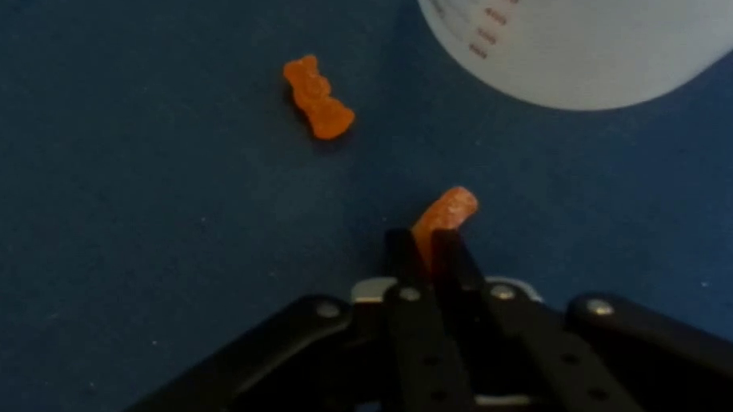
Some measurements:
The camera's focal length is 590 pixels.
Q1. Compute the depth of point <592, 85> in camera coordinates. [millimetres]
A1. 170

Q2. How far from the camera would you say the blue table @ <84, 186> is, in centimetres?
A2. 17.5

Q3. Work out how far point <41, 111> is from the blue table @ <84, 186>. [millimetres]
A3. 30

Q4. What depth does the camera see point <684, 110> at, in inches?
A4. 7.9

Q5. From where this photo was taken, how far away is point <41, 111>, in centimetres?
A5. 17.9

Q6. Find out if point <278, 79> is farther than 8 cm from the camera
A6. yes

